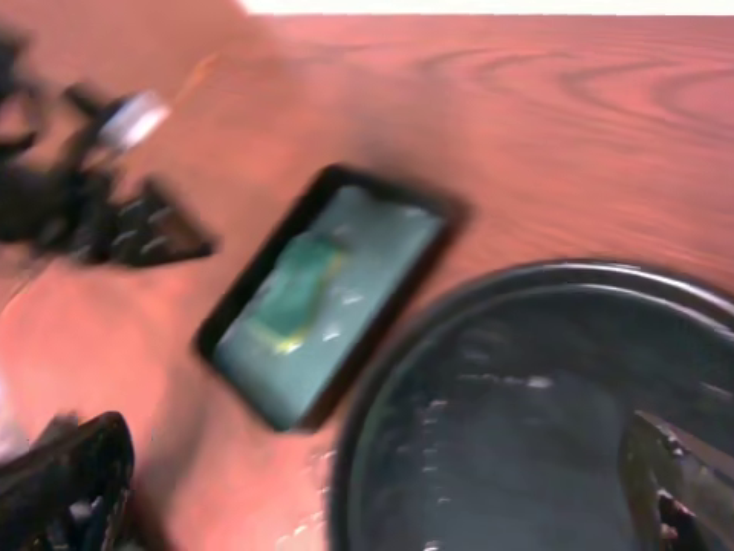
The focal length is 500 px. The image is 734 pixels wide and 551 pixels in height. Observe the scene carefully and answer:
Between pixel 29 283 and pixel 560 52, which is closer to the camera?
pixel 560 52

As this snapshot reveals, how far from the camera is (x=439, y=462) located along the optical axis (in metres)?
0.398

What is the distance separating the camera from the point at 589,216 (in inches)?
17.37

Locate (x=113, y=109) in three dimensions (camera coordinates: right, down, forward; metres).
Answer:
(-0.182, -0.119, 0.354)

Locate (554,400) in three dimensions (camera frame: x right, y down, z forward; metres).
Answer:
(0.144, 0.095, 0.379)

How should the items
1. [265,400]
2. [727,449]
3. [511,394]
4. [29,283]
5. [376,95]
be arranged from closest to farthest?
[727,449] → [511,394] → [265,400] → [376,95] → [29,283]

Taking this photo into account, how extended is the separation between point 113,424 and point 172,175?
2.676 feet

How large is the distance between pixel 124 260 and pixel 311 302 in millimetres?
231

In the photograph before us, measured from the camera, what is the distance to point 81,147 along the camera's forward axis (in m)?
0.351

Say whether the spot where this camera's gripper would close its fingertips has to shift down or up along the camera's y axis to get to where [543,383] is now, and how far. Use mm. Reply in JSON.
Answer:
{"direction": "down", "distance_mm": 50}

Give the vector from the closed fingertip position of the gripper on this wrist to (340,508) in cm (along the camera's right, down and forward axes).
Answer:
(-2.2, 15.9, 31.6)

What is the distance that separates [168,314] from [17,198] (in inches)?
14.66

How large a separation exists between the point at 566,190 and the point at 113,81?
0.854 metres

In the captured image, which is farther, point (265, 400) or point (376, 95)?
point (376, 95)

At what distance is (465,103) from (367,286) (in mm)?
251

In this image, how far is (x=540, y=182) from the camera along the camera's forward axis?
1.581ft

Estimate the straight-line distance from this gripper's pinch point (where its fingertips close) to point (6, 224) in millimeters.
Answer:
312

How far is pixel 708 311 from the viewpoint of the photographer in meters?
0.347

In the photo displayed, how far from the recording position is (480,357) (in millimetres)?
421

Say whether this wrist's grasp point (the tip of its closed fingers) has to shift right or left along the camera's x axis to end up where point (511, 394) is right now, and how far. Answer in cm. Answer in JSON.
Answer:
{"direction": "right", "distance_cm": 11.6}

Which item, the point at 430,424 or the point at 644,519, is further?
the point at 430,424

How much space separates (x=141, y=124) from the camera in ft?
1.189

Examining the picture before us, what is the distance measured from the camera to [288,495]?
0.453m

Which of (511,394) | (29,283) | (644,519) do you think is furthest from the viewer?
(29,283)

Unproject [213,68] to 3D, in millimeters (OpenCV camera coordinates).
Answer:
(-297, -401, 956)

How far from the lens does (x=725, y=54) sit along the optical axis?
45.0cm

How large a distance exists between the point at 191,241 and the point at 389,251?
0.218m
